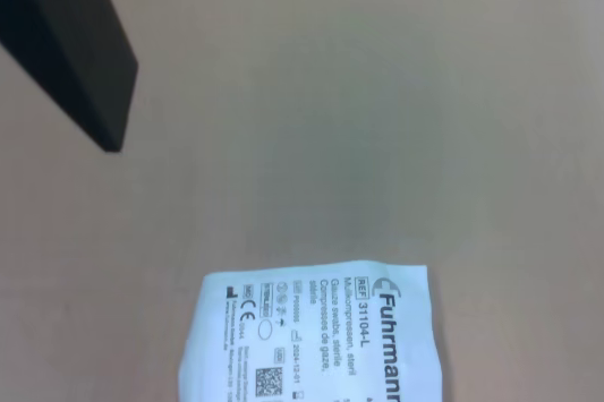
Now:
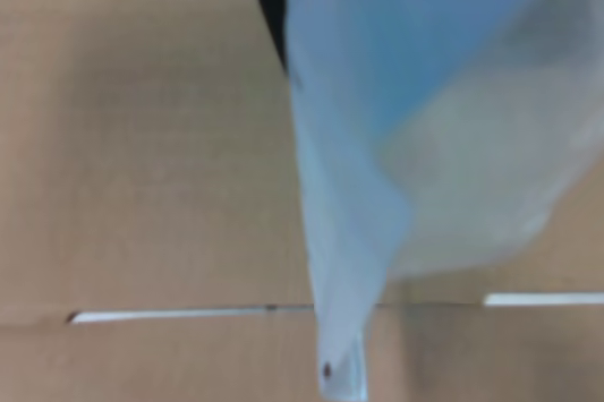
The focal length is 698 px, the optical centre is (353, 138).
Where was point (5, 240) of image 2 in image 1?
out of view
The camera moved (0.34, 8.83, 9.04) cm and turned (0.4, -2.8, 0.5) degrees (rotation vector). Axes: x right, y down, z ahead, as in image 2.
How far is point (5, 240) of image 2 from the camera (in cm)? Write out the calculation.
Match in image 1: out of view, so can't triangulate
Estimated depth ≈ 14.0 cm
